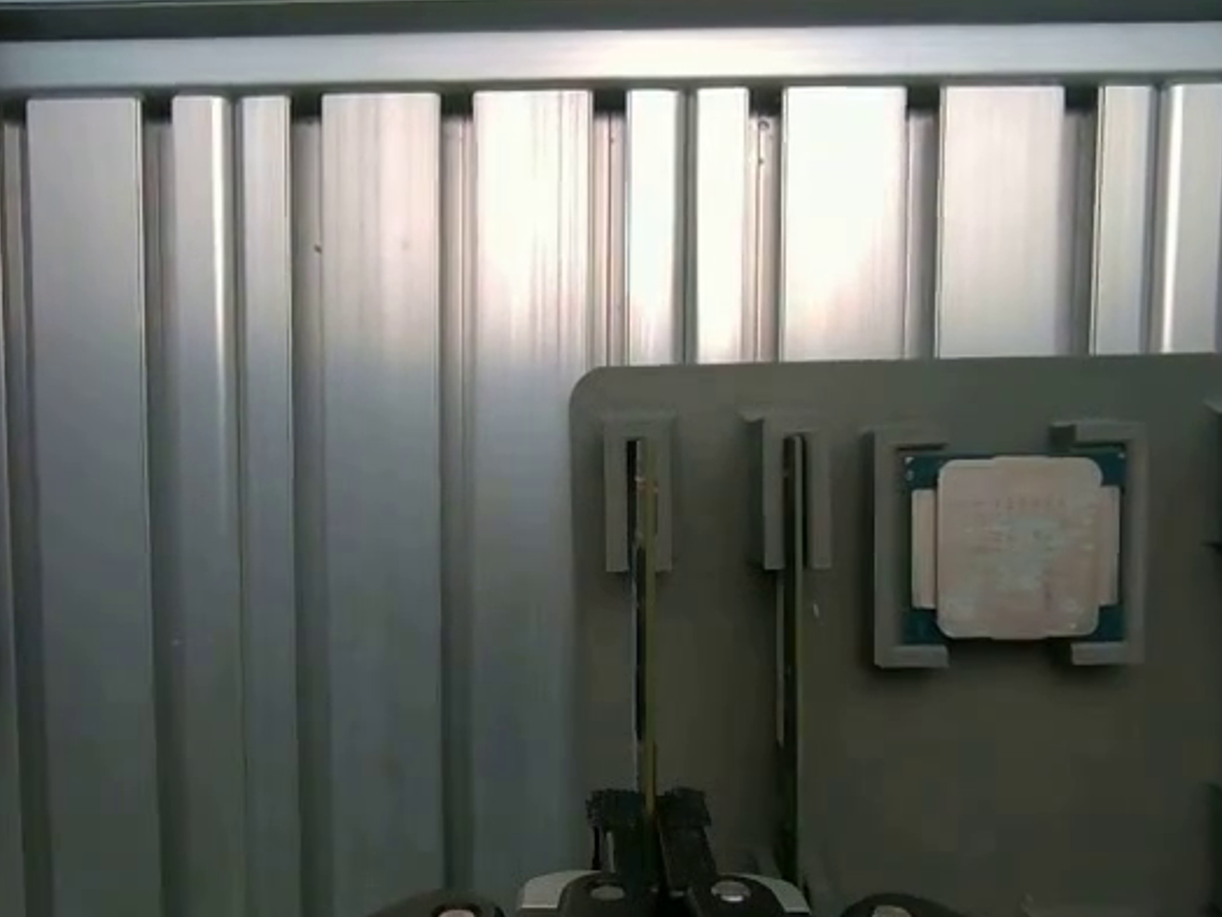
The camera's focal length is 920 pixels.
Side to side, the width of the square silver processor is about forty-nine millimetres.
